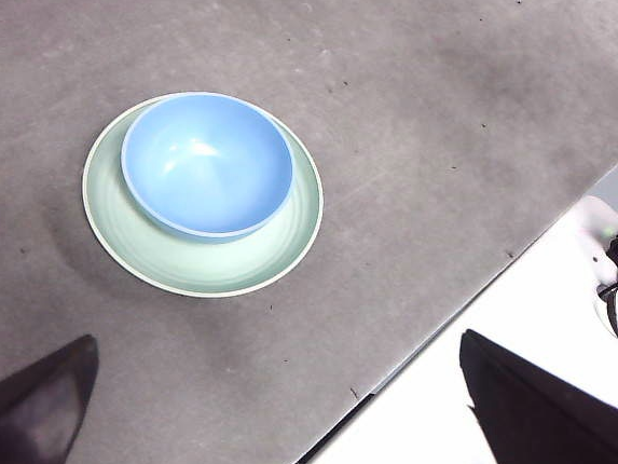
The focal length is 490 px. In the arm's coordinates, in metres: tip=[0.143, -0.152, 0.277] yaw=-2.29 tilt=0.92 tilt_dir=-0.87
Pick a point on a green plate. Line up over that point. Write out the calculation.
Green plate: at (190, 268)
Where the gripper would land: (210, 462)
Offset right in the image: about -0.028 m
Offset up in the image: about 0.139 m
Image right, in the arm's axes = (cos(yaw), sin(yaw)) = (cos(-2.29), sin(-2.29)) = (-0.659, -0.752)
Image up, in the arm's axes = (-sin(yaw), cos(yaw)) = (0.752, -0.659)
Move = offset right * image right + offset up * image up = -0.028 * (-0.659, -0.752) + 0.139 * (0.752, -0.659) = (0.123, -0.071) m
Target = tip + move = (0.143, -0.152) + (0.123, -0.071) = (0.266, -0.223) m
Distance to move = sqrt(0.123^2 + (-0.071)^2) = 0.142 m
Lined up to begin with (within 0.02 m)? 0.142 >= 0.02, so no
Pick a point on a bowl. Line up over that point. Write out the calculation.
Bowl: at (209, 165)
Where the gripper would land: (210, 462)
Offset right in the image: about -0.019 m
Offset up in the image: about 0.240 m
Image right, in the arm's axes = (cos(yaw), sin(yaw)) = (cos(-2.29), sin(-2.29)) = (-0.659, -0.752)
Image up, in the arm's axes = (-sin(yaw), cos(yaw)) = (0.752, -0.659)
Move = offset right * image right + offset up * image up = -0.019 * (-0.659, -0.752) + 0.240 * (0.752, -0.659) = (0.193, -0.144) m
Target = tip + move = (0.143, -0.152) + (0.193, -0.144) = (0.336, -0.296) m
Distance to move = sqrt(0.193^2 + (-0.144)^2) = 0.241 m
Lined up to begin with (within 0.02 m)? 0.241 >= 0.02, so no
